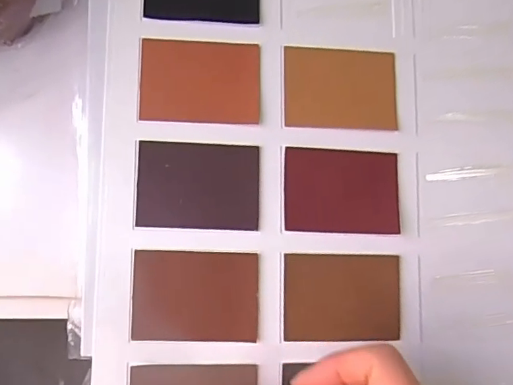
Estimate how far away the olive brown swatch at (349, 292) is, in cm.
27.7
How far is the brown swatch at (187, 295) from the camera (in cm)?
26.7
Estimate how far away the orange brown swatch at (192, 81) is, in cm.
28.1
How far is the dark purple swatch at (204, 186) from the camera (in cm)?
27.4
